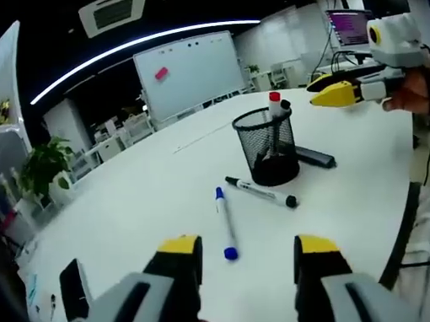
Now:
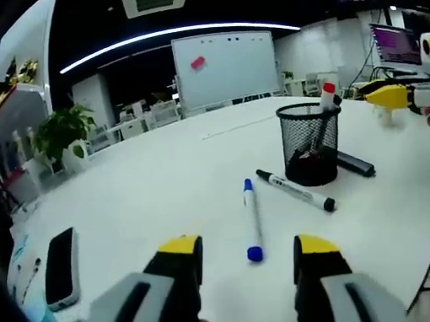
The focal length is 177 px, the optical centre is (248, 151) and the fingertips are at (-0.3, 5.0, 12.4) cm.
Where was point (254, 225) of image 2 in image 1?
[227, 229]
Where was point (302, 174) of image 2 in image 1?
[266, 175]
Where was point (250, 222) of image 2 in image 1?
[224, 226]
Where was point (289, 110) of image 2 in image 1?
[244, 120]
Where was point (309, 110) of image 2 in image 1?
[264, 116]
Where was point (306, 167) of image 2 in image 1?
[268, 168]
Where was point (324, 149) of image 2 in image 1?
[285, 146]
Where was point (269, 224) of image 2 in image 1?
[240, 226]
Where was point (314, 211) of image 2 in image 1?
[278, 210]
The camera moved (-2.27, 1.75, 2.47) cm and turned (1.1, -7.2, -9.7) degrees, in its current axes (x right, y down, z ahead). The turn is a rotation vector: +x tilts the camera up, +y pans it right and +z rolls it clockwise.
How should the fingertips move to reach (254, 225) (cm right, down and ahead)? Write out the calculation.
Match in image 1: (227, 229)
Lens distortion: too large to triangulate
Depth by eye ≈ 16.7 cm
Right of the camera ≈ 0.6 cm
Down from the camera ≈ 7.5 cm
Offset = (right, down, depth) - fingertips = (0.6, 7.5, 16.7) - (-0.3, 5.0, 12.4) = (0.9, 2.5, 4.3) cm
Between the fingers? no
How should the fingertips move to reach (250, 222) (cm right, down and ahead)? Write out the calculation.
Match in image 1: (224, 226)
Lens distortion: too large to triangulate
Depth by eye ≈ 17.2 cm
Right of the camera ≈ 0.3 cm
Down from the camera ≈ 7.3 cm
Offset = (right, down, depth) - fingertips = (0.3, 7.3, 17.2) - (-0.3, 5.0, 12.4) = (0.6, 2.3, 4.8) cm
Between the fingers? no
